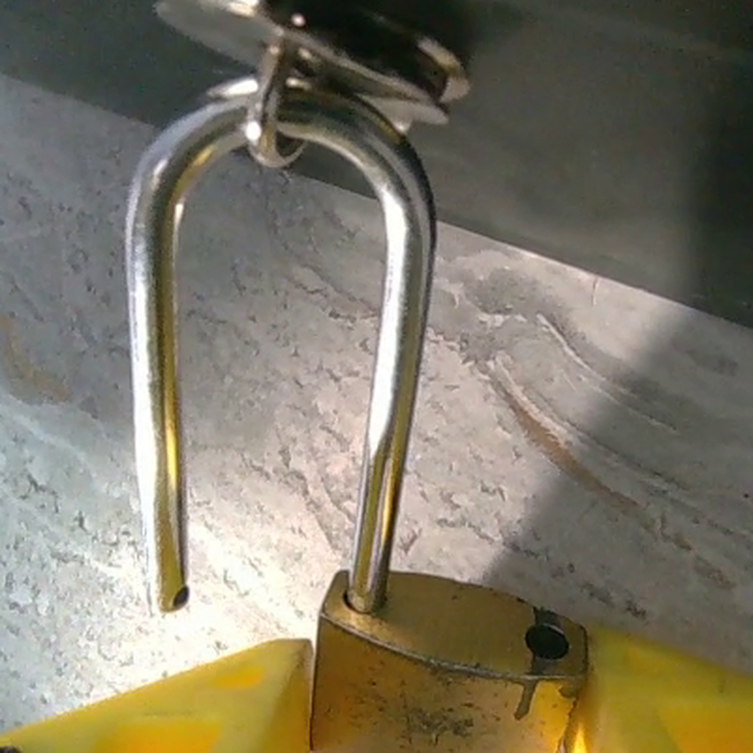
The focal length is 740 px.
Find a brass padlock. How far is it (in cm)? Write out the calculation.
Pixel: (440, 684)
Opposite edges: (316, 662), (570, 723)
Apparent size = √((570 − 316)² + (723 − 662)²) = 261 px
True size ≈ 3.0 cm
Distance from the camera = focal length × true size ÷ apparent size = 740 × 3.0 ÷ 261 = 8.5 cm
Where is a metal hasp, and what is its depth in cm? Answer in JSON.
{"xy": [299, 55], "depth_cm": 5.7}
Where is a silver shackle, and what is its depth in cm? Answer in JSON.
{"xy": [393, 374], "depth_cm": 7.3}
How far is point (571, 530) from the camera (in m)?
0.100
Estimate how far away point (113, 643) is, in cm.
12.0
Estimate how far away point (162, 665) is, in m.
0.117
